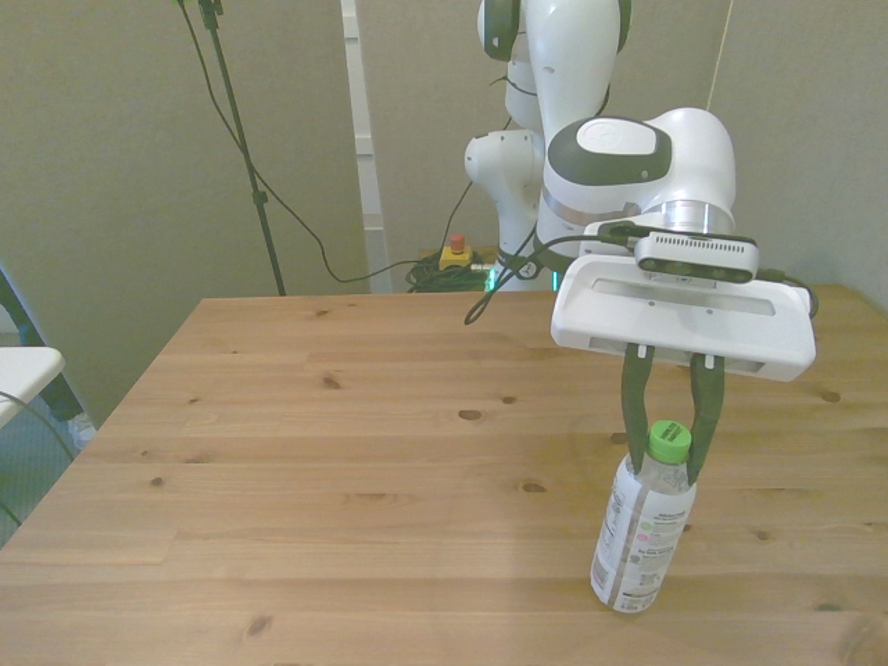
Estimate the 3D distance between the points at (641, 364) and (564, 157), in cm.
19.7
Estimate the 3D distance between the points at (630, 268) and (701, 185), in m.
0.097
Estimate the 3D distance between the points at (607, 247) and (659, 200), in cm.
6.6
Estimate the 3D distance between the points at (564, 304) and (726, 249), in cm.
13.6
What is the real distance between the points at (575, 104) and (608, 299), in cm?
30.0
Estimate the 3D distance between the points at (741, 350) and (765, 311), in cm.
4.3
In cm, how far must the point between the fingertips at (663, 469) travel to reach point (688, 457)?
2.0
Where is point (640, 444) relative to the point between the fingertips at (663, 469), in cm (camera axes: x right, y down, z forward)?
-1.7, -1.8, 0.0
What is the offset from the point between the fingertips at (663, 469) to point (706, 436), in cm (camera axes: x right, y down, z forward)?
2.9, -2.5, -0.4
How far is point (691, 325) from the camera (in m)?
0.426
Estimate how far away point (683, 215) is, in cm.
44.6
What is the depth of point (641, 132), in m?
0.474
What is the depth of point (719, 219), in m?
0.443
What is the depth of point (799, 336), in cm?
40.8
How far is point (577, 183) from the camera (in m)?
0.478
